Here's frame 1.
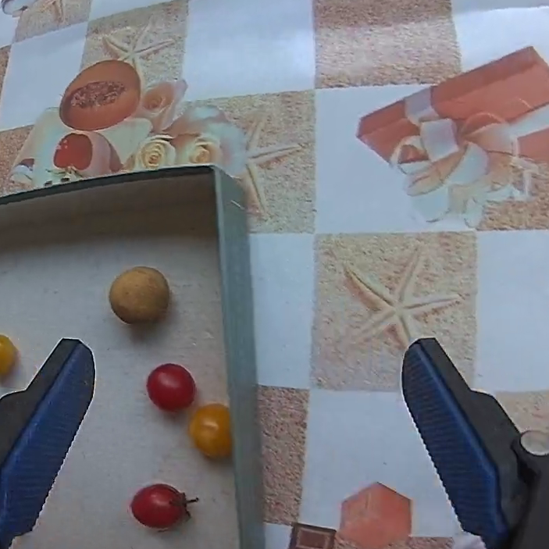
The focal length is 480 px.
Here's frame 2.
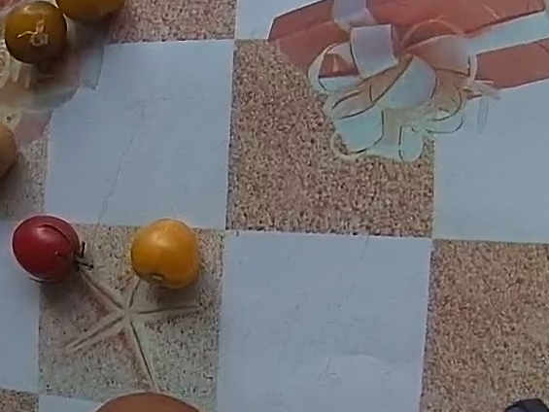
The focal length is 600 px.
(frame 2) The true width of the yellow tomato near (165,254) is 2.2 cm.
